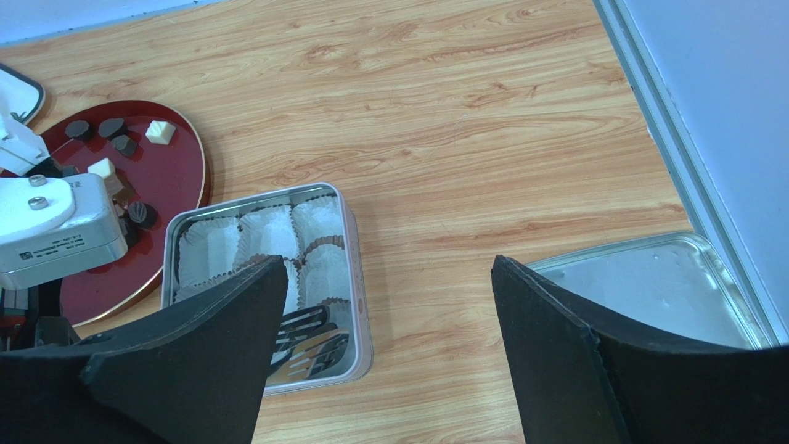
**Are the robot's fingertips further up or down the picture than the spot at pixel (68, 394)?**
up

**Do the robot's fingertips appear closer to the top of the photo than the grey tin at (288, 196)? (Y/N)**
N

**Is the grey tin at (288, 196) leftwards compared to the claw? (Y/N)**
Y

